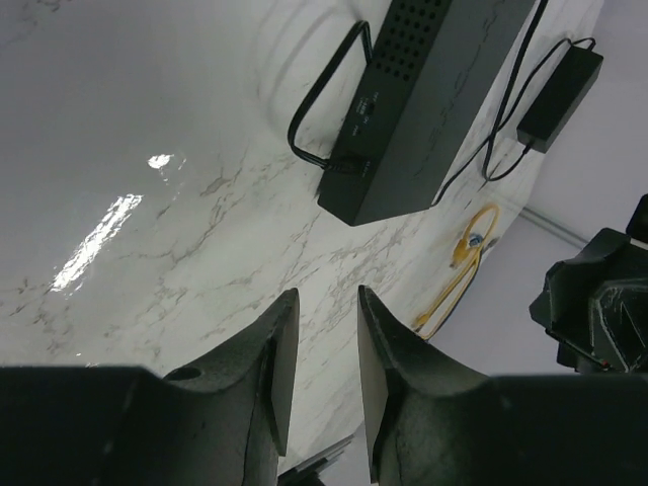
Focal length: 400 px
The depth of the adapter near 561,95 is 441 millimetres.
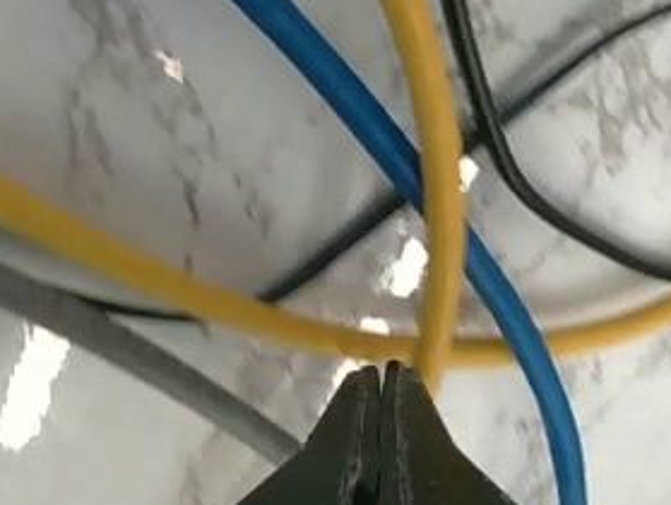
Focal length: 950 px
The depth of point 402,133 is 150 millimetres.
